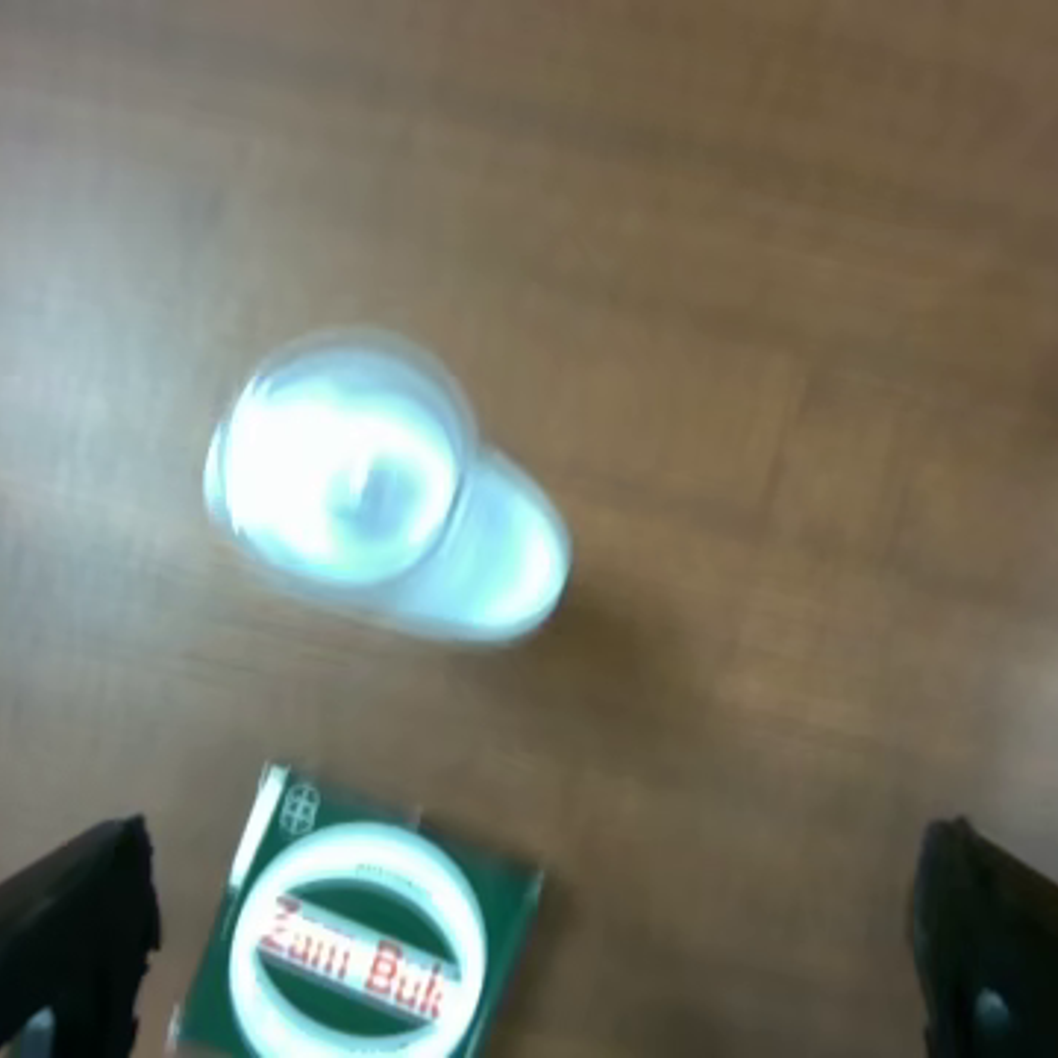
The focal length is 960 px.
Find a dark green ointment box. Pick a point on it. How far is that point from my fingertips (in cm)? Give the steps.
Where the fingertips would meet: pixel (530, 868), depth: about 9.5 cm
Dark green ointment box: pixel (365, 944), depth: about 20.9 cm
Ahead = object depth - fingertip depth = 20.9 - 9.5 = 11.4 cm
Right of the fingertips: about -3.7 cm
Down from the fingertips: about 5.7 cm
Straight-line distance = sqrt(ahead^2 + right^2 + down^2) = sqrt(11.4^2 + (-3.7)^2 + 5.7^2) = 13.3 cm
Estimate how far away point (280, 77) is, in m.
0.261
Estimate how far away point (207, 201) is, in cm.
25.5
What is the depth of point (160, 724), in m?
0.238
